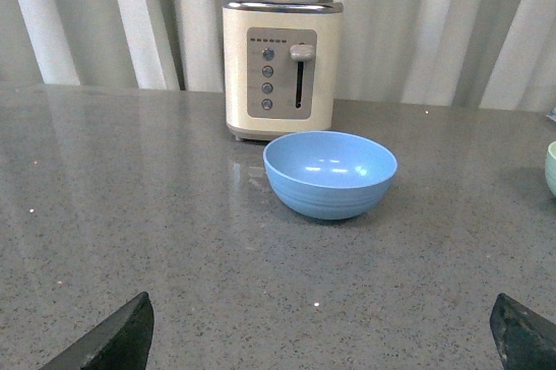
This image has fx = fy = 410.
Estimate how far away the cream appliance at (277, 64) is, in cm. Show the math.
Physical size ≈ 14.2 cm
Opposite edges: (225, 64), (336, 64)
Size in the image = 336 - 225 = 111 px
Distance = focal length · physical size / size in the image = 410 · 14.2 / 111 = 52.5 cm
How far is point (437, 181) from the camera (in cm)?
50.0
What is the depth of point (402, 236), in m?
0.39
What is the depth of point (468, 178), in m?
0.51
